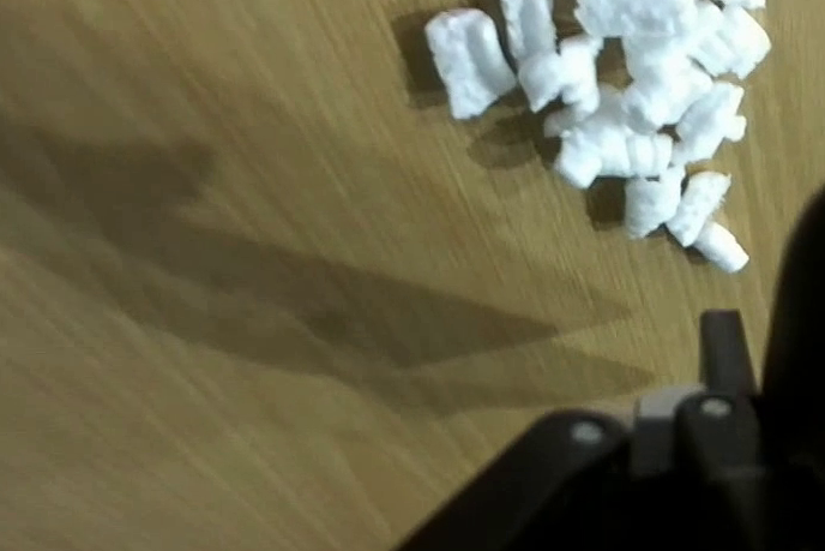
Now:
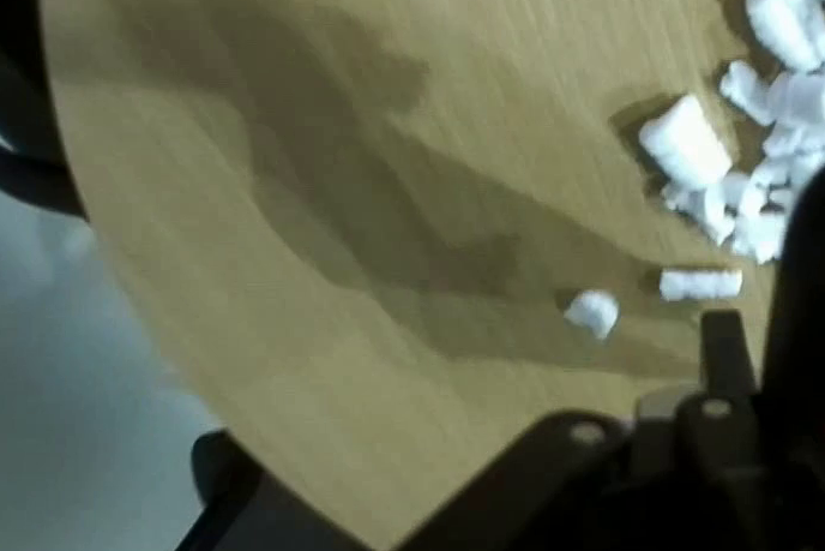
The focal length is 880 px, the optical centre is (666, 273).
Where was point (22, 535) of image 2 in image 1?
out of view
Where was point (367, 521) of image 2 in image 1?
[52, 515]
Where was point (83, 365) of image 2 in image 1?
out of view
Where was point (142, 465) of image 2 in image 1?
out of view
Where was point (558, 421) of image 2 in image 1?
on the gripper
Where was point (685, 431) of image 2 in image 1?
on the gripper
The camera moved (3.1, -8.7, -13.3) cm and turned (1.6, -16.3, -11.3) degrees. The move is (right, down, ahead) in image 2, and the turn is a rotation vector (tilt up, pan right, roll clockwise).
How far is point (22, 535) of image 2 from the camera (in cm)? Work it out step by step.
Match in image 1: out of view, so can't triangulate
Depth by eye ≈ 121.7 cm
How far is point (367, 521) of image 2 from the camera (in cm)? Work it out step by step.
Match in image 1: (52, 515)
Lens distortion: small
Without the rotation = (52, 515) rotated by (-1.6, 16.3, 11.3) degrees = (335, 420)
Parallax in y = 420 - 521 = -101 px
Pixels from centre = 420 - 273 = 147 px
Depth = (focal length * move down - pixels from centre * move ahead) / parallax = (880 * (-8.7) - 147 * (-13.3)) / (-101) = (-7656 - (-1955.1)) / (-101) = -5700.9 / (-101) = 56.4 cm
